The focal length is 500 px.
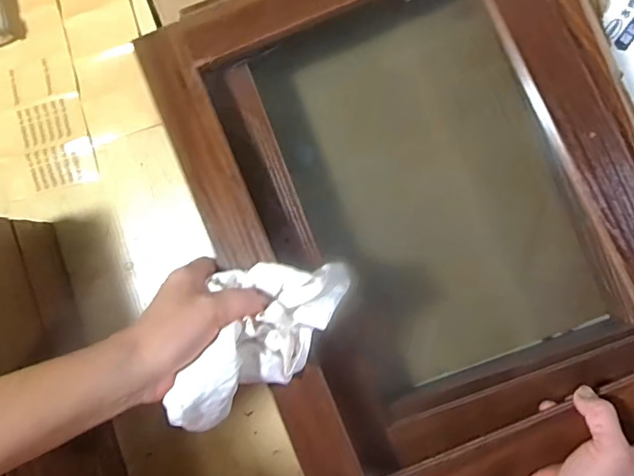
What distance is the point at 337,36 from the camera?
510 mm

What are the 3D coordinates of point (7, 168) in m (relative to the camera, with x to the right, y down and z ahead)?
(-0.353, -0.079, 0.567)

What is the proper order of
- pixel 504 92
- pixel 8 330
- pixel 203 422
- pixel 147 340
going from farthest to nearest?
pixel 504 92 → pixel 8 330 → pixel 203 422 → pixel 147 340

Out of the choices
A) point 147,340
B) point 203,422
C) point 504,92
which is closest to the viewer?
point 147,340

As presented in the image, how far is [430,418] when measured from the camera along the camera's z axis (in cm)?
45.5

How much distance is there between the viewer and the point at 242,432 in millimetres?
530

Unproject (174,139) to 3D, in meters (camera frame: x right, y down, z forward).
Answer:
(-0.124, -0.085, 0.433)

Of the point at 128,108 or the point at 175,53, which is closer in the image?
the point at 175,53

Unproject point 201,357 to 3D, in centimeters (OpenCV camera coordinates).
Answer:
(-8.3, 8.5, 35.5)

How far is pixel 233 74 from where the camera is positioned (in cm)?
46.3

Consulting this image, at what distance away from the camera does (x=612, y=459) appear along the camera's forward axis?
1.144 ft

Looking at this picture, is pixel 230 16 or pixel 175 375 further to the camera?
pixel 230 16

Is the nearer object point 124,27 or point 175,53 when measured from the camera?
point 175,53

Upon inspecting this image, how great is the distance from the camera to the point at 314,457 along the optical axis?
40.7cm

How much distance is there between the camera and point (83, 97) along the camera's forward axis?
0.555 meters

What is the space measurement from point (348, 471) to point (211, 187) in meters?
0.260

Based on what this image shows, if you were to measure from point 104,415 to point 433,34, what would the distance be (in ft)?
1.508

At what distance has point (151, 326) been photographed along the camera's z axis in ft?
1.130

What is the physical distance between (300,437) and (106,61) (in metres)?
0.446

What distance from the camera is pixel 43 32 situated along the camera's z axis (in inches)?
22.07

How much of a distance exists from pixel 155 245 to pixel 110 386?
250 millimetres

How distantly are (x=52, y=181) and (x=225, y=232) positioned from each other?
10.60 inches

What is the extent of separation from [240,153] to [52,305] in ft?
0.813
